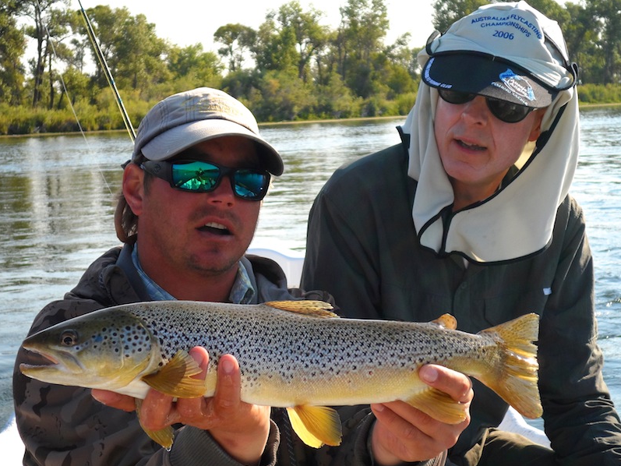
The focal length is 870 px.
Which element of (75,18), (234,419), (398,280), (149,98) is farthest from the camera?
(149,98)

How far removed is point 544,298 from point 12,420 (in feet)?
9.07

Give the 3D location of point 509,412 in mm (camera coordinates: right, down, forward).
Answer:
(1076, 972, 4695)

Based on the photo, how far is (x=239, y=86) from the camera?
75555 mm

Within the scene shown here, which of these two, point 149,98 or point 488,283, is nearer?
point 488,283

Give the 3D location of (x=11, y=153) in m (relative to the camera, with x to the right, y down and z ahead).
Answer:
(-11.65, -3.08, 33.82)

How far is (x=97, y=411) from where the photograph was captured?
2410 millimetres

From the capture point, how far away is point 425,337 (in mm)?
2446

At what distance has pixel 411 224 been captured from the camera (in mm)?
3536

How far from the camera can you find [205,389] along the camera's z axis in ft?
6.81

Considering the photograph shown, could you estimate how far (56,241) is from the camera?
13.1 metres

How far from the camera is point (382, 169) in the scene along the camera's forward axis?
11.8 feet

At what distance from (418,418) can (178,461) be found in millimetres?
670

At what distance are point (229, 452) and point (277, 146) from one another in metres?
32.2

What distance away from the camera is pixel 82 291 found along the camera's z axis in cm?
268

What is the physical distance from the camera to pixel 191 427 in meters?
2.29

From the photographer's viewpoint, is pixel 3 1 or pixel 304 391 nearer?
pixel 304 391

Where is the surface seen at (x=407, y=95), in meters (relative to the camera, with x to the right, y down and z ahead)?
(8.54, -12.16, 76.81)

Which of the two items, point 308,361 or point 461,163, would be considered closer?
point 308,361

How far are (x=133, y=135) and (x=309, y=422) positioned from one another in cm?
240

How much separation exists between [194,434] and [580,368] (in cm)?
188

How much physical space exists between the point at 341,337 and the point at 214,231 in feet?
2.13

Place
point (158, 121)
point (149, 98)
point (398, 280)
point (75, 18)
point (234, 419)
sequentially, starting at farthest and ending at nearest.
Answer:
point (149, 98) → point (75, 18) → point (398, 280) → point (158, 121) → point (234, 419)
